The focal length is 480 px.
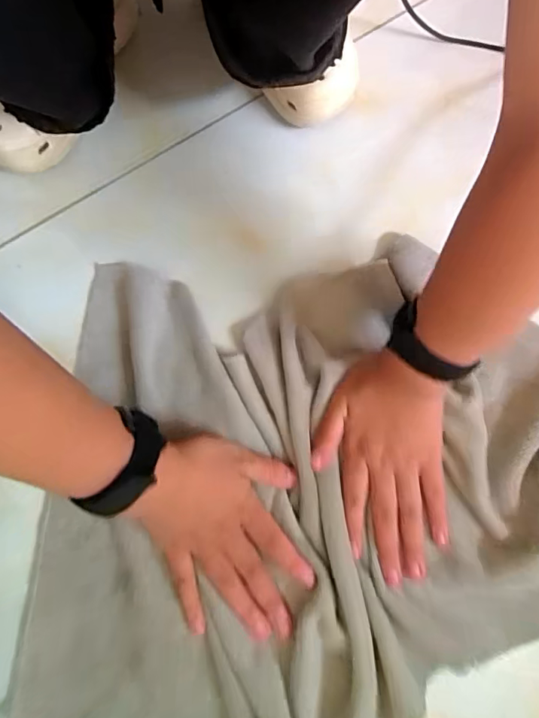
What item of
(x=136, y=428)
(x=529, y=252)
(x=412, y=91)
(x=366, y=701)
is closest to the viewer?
(x=529, y=252)

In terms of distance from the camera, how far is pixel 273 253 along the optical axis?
0.44m

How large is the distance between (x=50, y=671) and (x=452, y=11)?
2.464 ft

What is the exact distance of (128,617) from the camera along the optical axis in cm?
40.8

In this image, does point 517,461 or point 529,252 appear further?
point 517,461

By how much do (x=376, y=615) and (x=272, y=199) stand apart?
0.35m

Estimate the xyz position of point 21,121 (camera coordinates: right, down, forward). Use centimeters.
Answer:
(-22.8, -21.9, 40.4)

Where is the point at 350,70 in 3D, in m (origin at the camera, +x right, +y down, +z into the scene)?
(0.080, -0.288, 0.422)

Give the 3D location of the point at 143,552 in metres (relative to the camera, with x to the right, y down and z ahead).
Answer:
(-0.096, 0.138, 0.409)

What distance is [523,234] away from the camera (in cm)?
22.6

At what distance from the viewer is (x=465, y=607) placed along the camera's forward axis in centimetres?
39.6

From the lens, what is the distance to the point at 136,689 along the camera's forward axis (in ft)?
1.33

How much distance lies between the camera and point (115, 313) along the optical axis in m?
0.44

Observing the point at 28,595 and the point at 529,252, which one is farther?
the point at 28,595

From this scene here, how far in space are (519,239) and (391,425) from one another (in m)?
0.19

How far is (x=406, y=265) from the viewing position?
41.7 cm

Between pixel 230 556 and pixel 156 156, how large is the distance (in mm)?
370

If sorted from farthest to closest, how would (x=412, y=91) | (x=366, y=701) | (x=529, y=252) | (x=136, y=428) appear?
(x=412, y=91)
(x=366, y=701)
(x=136, y=428)
(x=529, y=252)

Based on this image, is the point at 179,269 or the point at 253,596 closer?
the point at 253,596

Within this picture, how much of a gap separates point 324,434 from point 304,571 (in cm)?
9.7

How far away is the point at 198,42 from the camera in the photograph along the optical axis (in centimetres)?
47.2

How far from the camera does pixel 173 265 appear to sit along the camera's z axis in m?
0.46

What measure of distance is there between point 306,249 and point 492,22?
36.5 cm
